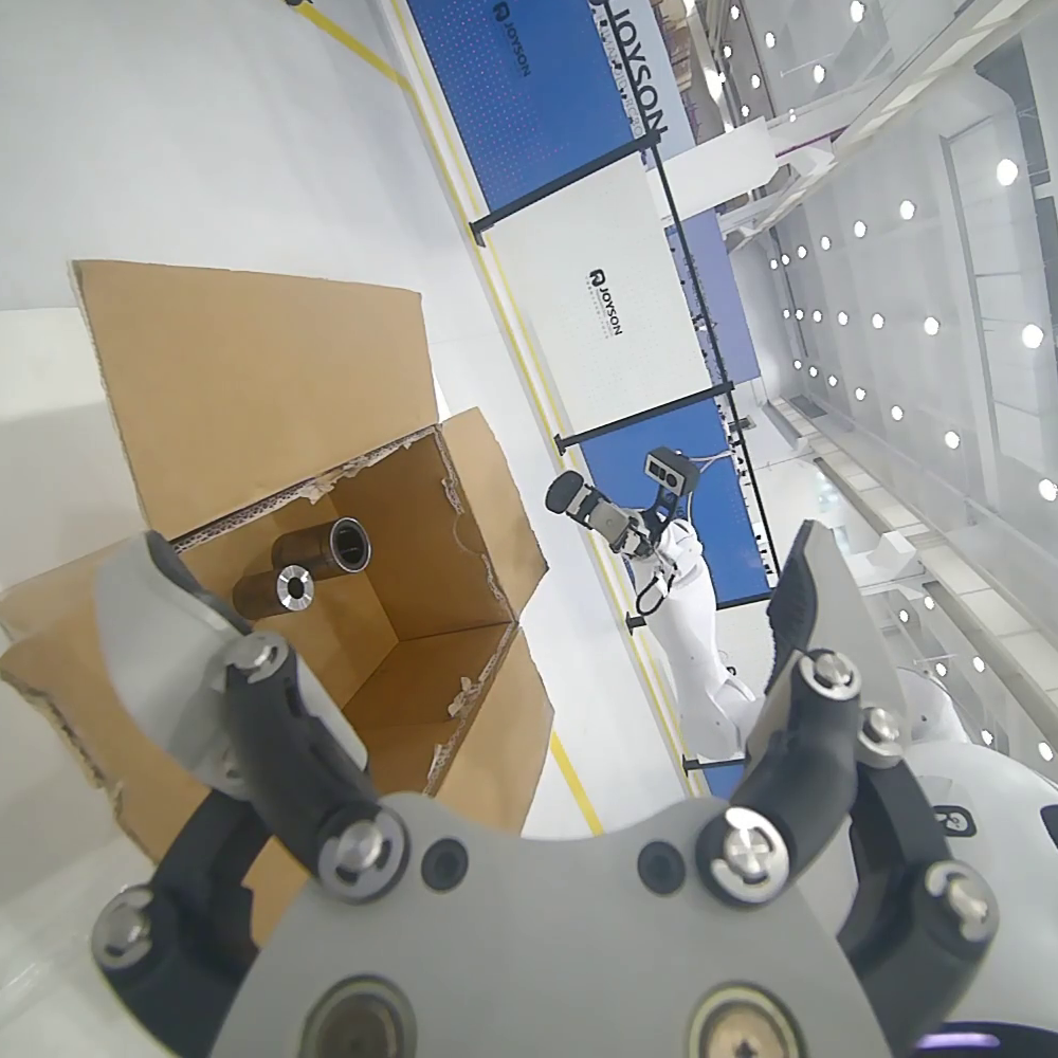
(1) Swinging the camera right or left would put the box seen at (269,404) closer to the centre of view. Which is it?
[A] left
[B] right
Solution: A
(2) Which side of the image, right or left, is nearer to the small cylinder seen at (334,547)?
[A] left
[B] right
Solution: A
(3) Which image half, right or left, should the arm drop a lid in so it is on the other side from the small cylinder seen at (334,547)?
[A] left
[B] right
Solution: B
